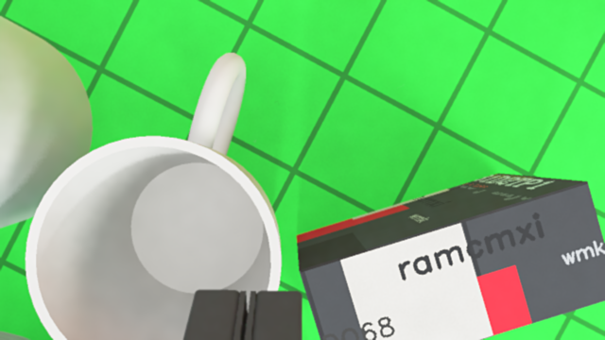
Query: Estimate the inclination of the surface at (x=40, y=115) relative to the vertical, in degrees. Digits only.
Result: 2
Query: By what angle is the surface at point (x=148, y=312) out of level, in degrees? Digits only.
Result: 83
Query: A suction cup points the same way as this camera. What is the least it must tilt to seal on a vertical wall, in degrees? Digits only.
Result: 87
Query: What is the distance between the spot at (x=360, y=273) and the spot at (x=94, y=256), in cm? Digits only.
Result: 11.8
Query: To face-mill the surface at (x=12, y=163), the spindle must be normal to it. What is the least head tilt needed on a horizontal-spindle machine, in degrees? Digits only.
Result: 1
